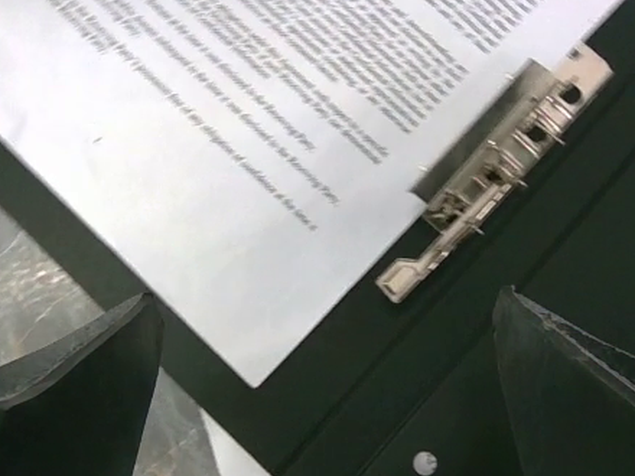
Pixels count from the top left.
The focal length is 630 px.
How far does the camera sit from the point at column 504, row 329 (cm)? 14.1 centimeters.
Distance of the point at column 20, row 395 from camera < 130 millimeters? Yes.
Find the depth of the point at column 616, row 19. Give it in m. 0.251 meters.
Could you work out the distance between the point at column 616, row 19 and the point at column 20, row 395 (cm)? 25.7 centimeters.
